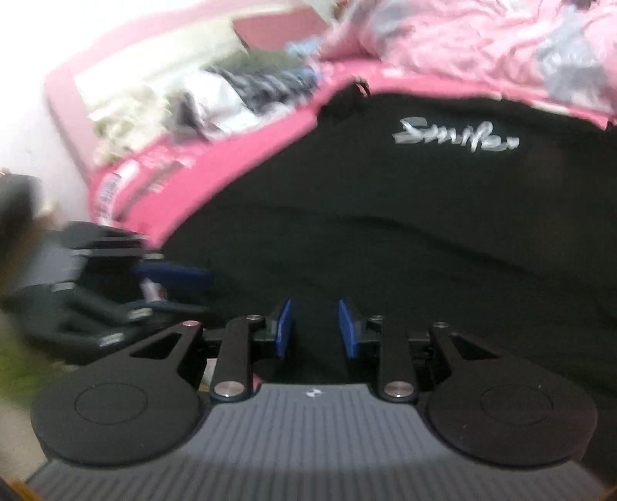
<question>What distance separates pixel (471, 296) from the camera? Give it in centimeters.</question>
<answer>It's roughly 15.5 centimeters from the lens.</answer>
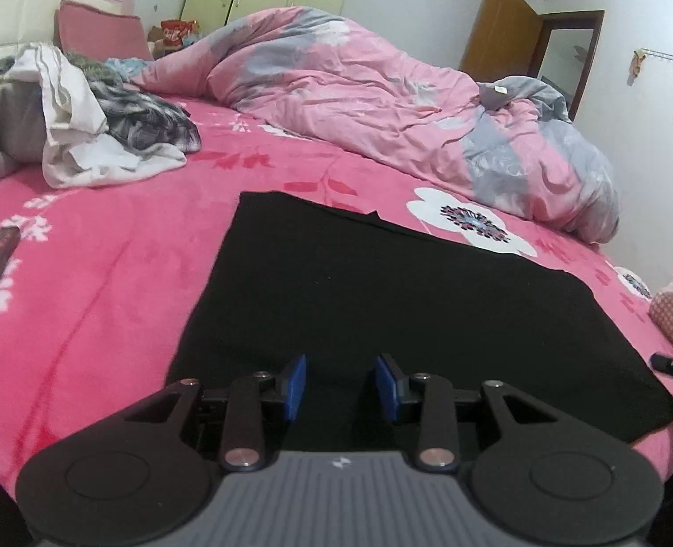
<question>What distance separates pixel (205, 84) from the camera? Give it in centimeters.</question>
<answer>It's roughly 84.6 centimeters from the lens.</answer>
